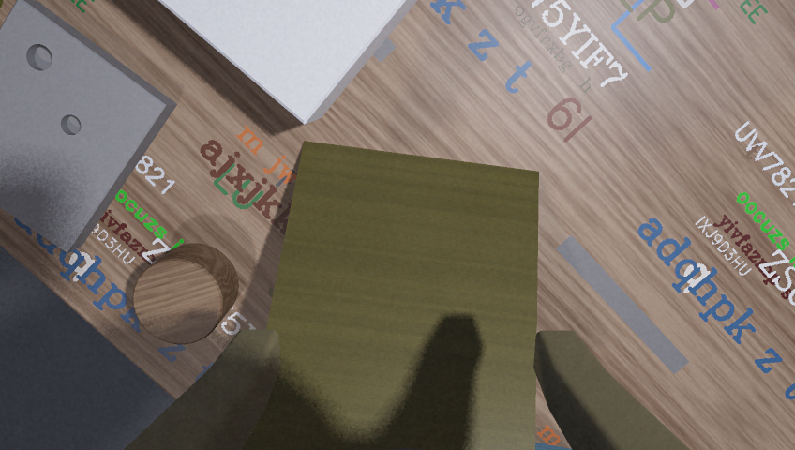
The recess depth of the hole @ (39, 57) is 5mm.
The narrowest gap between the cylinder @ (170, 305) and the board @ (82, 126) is 26mm.
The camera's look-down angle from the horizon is 78 deg.
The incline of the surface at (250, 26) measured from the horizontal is 0 deg.
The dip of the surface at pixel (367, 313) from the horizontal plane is 37 deg.
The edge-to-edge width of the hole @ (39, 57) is 8mm.
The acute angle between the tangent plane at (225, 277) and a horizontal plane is 90 deg.
